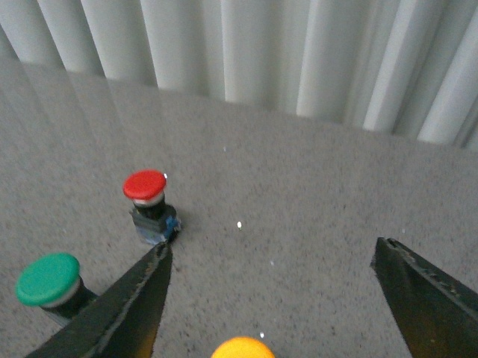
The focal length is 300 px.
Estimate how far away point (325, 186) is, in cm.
36.9
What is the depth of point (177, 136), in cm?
46.2
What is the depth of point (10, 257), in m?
0.297
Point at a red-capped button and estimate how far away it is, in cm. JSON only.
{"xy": [145, 184], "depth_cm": 26.4}
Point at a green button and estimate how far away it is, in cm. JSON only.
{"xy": [42, 283], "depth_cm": 19.3}
